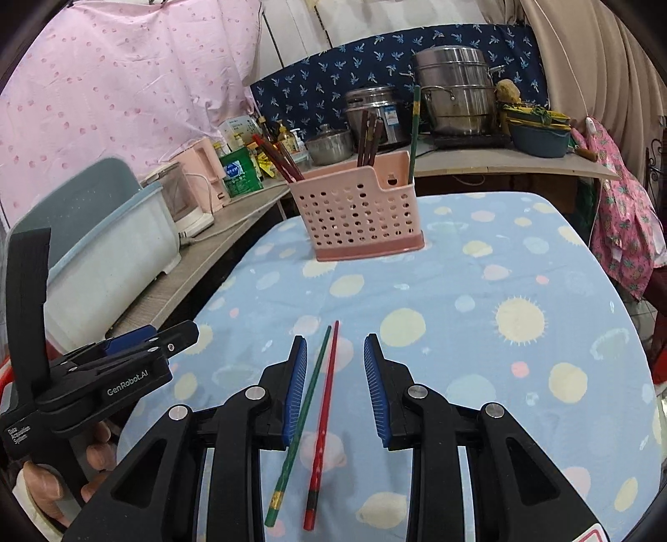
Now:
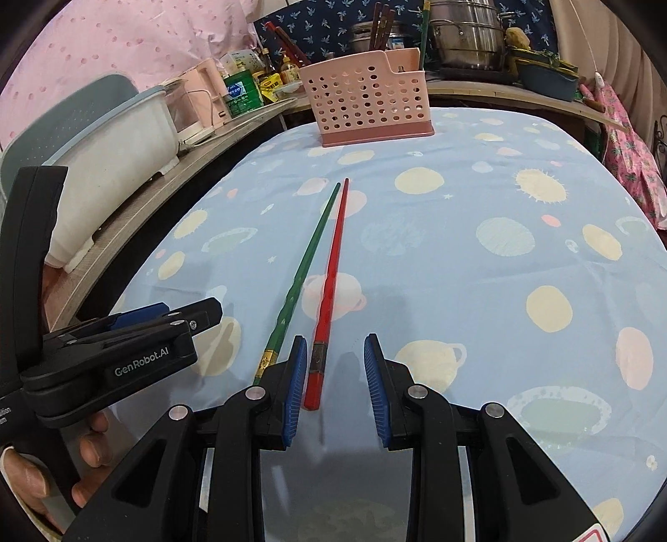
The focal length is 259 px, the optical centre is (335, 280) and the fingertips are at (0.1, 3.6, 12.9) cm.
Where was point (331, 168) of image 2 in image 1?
[324, 300]
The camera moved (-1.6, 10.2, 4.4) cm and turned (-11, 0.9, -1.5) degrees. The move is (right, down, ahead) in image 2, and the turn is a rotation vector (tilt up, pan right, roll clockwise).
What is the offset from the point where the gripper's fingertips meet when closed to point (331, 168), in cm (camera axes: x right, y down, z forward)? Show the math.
Match in image 1: (324, 300)
Lens distortion: too large to triangulate
Depth ≈ 31.2 cm
Right of the camera ≈ -0.5 cm
Down from the camera ≈ -14.4 cm
Offset = (right, down, depth) − fingertips = (-0.5, -14.4, 31.2) − (0.1, 3.6, 12.9) = (-0.6, -18.0, 18.3) cm
Between the fingers? no
